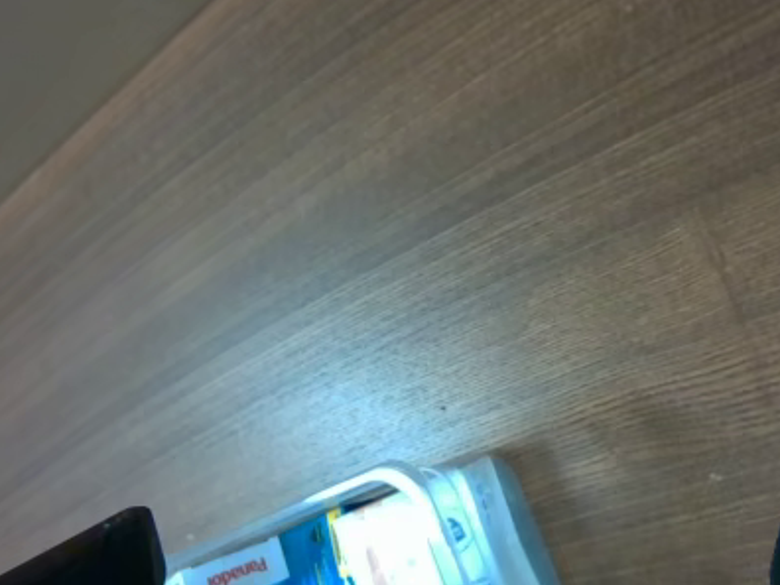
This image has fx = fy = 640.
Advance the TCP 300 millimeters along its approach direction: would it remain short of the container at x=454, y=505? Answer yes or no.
no
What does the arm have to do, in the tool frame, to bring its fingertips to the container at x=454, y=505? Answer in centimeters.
1.5 centimeters left, 13.0 centimeters down and 15.4 centimeters forward
